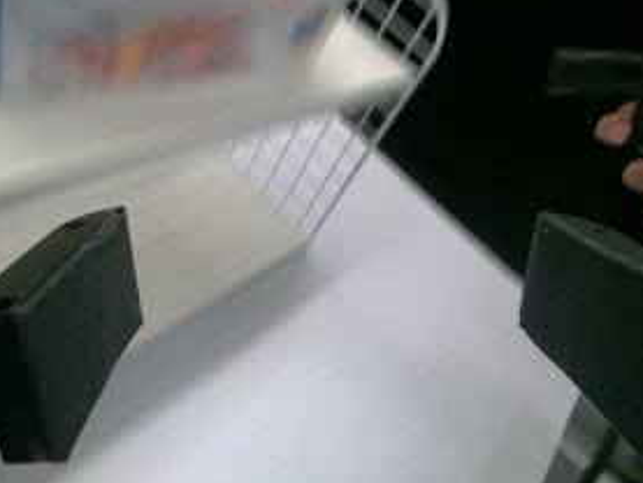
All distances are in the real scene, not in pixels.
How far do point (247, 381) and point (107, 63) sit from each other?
264 mm

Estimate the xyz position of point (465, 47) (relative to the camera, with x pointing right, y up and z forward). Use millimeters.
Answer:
(259, 350, 928)

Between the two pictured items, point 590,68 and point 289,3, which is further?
point 590,68

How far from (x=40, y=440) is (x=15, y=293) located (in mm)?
23

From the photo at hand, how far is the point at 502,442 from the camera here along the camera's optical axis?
45.4cm

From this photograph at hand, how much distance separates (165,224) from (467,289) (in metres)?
0.344

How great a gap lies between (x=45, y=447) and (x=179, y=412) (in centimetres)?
28.6

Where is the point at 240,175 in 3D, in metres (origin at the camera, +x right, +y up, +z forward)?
(-0.083, 0.067, 0.508)

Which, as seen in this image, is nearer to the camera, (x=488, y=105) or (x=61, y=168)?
(x=61, y=168)

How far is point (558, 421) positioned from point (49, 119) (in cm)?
51.3

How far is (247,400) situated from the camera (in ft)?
1.211

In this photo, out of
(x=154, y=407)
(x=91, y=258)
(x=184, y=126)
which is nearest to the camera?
(x=91, y=258)

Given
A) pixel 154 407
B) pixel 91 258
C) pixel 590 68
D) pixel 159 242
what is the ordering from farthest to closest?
pixel 159 242
pixel 154 407
pixel 590 68
pixel 91 258

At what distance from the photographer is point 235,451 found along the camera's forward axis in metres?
0.340

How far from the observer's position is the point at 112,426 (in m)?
0.314

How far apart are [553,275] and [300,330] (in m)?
0.347

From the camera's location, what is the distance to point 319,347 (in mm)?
431

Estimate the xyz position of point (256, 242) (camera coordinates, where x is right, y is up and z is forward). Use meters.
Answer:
(-0.059, -0.001, 0.454)

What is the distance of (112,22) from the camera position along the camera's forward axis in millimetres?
168

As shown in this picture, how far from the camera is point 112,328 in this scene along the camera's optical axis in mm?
94

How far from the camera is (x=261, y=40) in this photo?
23.5cm

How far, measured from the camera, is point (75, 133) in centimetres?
17.7

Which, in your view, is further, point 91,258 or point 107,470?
point 107,470
